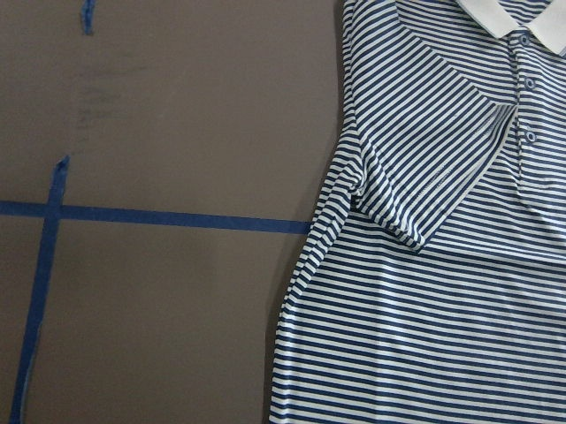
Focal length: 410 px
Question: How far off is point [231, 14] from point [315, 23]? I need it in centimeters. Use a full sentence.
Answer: Between point [315, 23] and point [231, 14], the distance is 7 cm.

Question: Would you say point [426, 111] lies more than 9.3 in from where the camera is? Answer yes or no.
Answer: Yes.

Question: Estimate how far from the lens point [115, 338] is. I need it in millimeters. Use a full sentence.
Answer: Seen from the camera, point [115, 338] lies at a depth of 275 mm.

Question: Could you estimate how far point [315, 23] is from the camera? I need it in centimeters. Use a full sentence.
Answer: Along the camera's viewing axis, point [315, 23] is 36 cm out.

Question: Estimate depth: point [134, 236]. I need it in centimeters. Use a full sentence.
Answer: Point [134, 236] has a depth from the camera of 29 cm.

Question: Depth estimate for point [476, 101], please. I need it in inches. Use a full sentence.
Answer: Point [476, 101] appears at a camera distance of 14 in.

